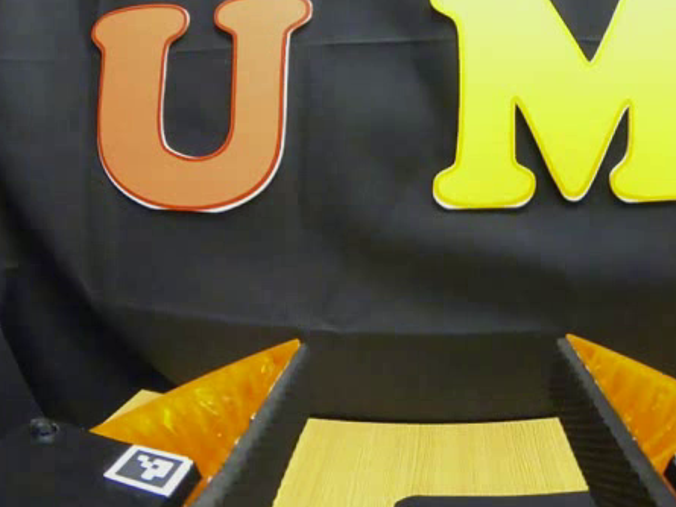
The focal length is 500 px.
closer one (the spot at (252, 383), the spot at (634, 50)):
spot at (252, 383)
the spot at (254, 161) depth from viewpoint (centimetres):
45.5
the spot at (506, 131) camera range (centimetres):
39.3
